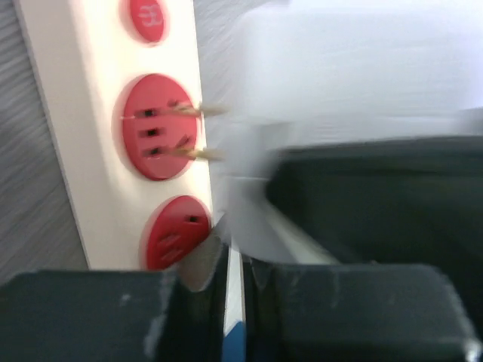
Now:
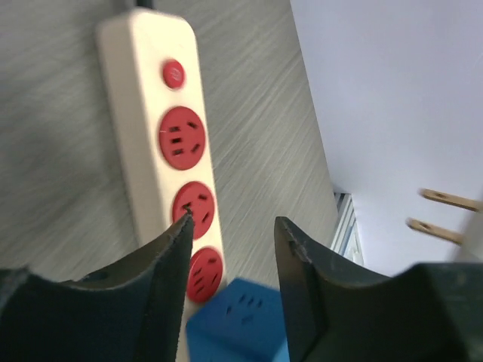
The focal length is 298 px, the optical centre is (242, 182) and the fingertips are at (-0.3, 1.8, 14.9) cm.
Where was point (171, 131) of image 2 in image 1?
[141, 118]
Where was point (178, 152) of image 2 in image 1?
[155, 153]
